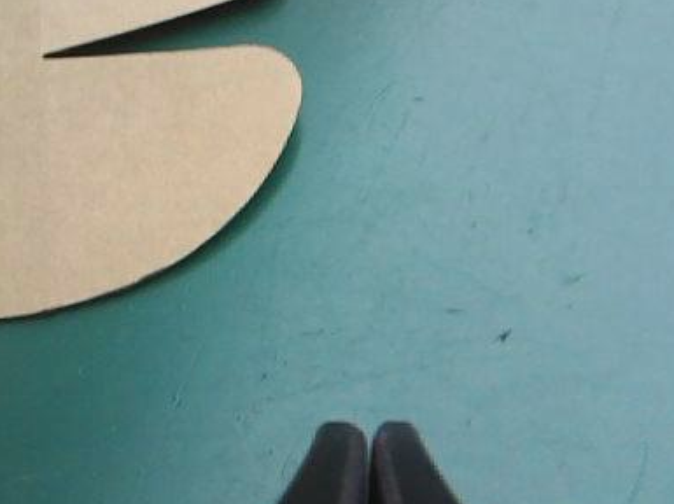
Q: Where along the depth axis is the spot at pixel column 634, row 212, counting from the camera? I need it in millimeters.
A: Depth: 306 mm.
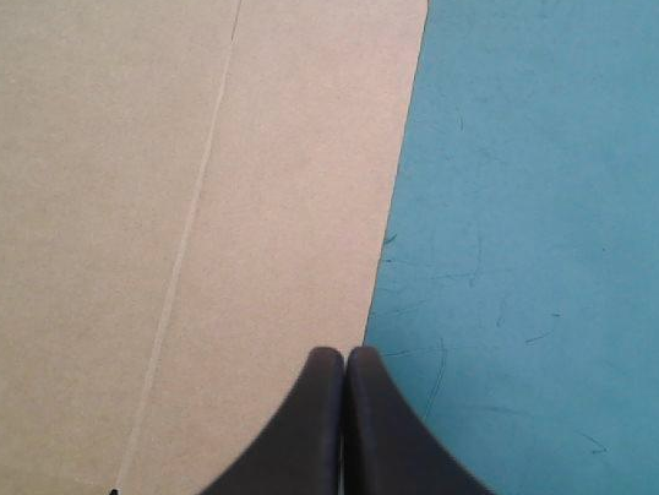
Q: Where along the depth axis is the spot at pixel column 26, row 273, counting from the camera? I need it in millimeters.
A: Depth: 308 mm.
